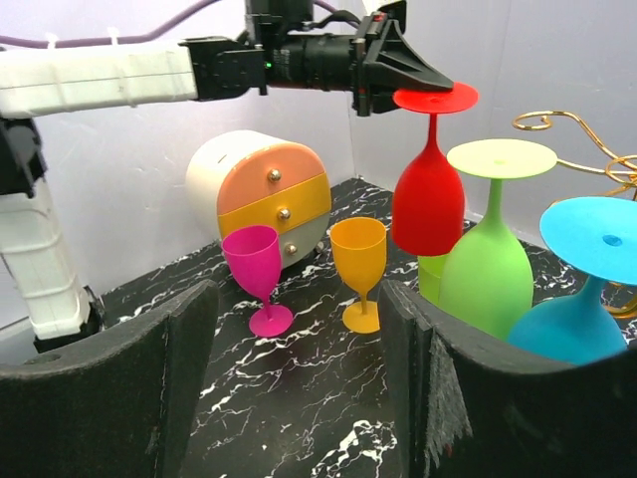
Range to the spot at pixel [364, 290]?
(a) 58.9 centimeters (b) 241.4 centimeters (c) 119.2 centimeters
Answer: a
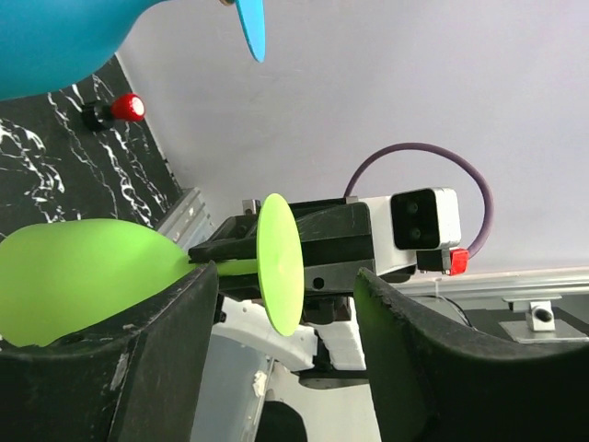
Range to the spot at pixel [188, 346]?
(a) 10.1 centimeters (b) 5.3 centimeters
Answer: a
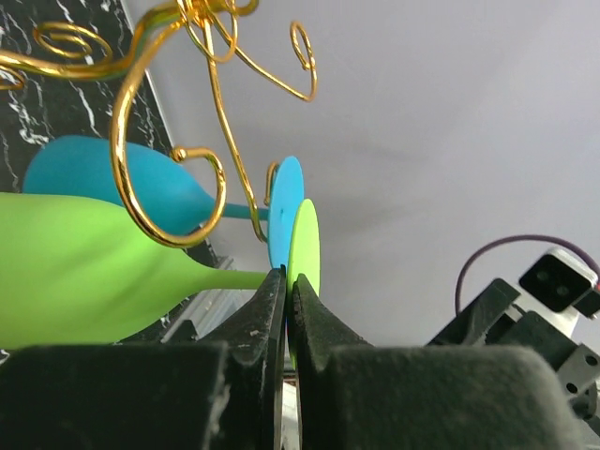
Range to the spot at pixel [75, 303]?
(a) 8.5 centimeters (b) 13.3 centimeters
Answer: b
